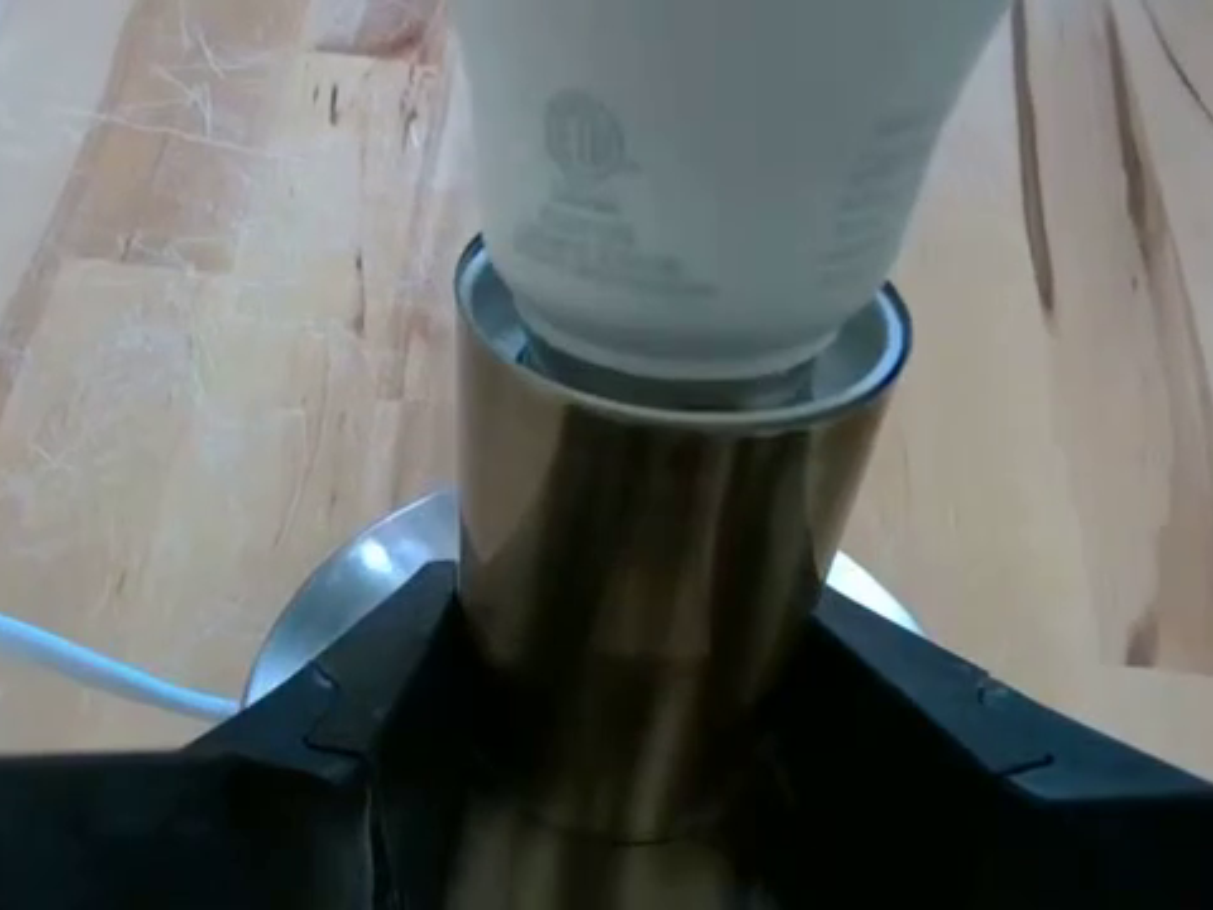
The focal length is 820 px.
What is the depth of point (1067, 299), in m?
0.224
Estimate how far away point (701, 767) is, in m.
0.084
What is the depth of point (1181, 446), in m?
0.208
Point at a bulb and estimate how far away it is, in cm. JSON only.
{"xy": [706, 130], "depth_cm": 4.9}
